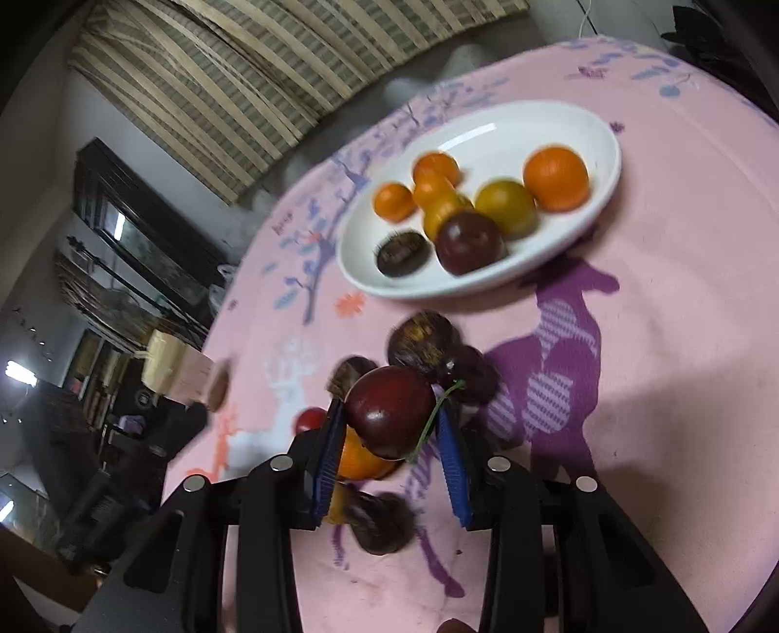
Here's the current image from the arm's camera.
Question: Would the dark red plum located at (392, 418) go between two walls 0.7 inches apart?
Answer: no

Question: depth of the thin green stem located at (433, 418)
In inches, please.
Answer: approx. 4.5 inches

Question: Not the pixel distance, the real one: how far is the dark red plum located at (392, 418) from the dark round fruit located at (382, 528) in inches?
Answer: approx. 2.6 inches

